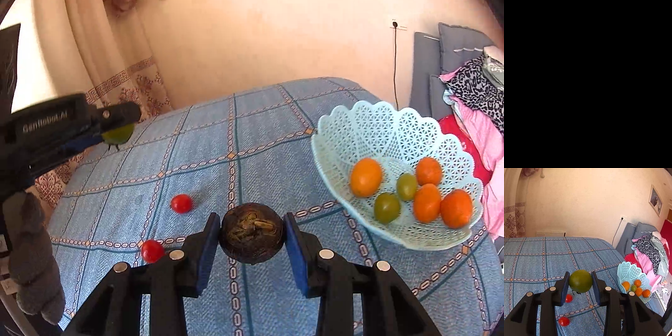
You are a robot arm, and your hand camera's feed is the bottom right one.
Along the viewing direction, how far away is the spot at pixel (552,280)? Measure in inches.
9.1in
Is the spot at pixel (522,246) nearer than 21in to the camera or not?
yep
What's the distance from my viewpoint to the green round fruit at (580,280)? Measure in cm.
10.1cm
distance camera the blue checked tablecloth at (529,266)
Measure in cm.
23.3cm
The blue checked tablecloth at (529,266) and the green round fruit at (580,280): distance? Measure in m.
0.244m
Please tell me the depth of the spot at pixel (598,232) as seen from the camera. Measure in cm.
127.9cm
